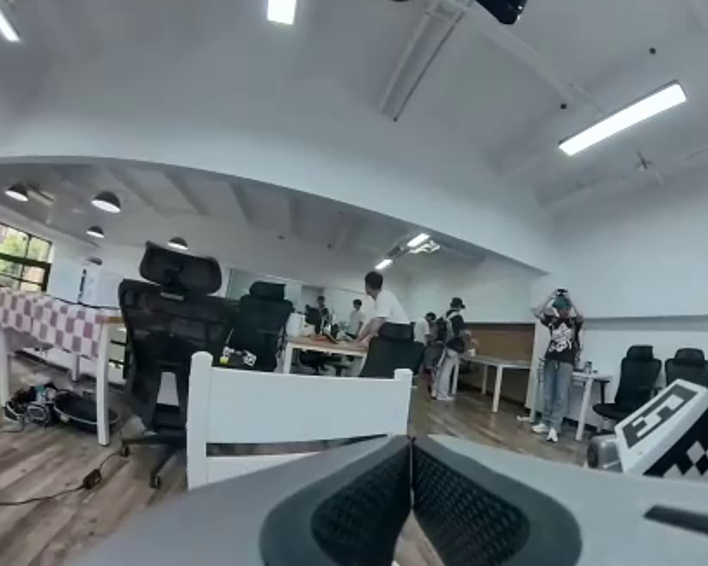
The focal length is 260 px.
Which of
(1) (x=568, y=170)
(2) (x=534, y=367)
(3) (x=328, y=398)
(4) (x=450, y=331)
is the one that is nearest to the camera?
(3) (x=328, y=398)

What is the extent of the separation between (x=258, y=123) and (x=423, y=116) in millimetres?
1846

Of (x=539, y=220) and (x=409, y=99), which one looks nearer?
(x=409, y=99)

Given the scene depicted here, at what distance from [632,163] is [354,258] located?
478.8 centimetres

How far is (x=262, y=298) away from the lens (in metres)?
2.29

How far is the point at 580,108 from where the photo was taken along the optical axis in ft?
5.75

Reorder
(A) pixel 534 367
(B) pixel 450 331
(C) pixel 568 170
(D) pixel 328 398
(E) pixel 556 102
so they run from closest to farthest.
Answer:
(D) pixel 328 398 < (E) pixel 556 102 < (C) pixel 568 170 < (A) pixel 534 367 < (B) pixel 450 331

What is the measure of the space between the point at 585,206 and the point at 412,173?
8.171 feet

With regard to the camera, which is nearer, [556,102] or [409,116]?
[556,102]

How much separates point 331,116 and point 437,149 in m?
1.28

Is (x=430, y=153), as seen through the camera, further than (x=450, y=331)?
No

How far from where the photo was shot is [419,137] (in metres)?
2.90

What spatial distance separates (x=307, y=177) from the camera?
2577 millimetres

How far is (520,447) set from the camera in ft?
5.89

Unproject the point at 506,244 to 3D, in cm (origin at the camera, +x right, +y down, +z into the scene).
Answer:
(190.5, -52.8, 294.1)

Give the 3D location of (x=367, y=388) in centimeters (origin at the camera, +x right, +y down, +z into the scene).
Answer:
(1.9, 17.5, 41.1)

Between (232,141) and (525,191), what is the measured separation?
12.142 feet

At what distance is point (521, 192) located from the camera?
313.5 cm

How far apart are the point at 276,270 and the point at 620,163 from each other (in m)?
5.77

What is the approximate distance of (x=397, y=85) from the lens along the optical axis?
2468 mm

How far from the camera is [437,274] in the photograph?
5.05 metres

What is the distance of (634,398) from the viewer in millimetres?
1533

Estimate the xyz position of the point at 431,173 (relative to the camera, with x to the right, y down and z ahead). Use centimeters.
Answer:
(86.7, -129.7, 286.6)
